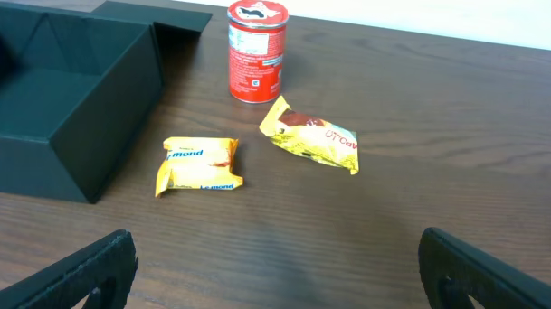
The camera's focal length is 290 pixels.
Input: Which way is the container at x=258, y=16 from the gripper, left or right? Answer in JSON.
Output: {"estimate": "left"}
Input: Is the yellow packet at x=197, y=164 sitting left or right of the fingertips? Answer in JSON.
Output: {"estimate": "left"}
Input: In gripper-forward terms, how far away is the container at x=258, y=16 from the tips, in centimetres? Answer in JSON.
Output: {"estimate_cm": 26.6}
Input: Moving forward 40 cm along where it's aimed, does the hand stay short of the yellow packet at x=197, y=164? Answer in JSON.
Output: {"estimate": false}
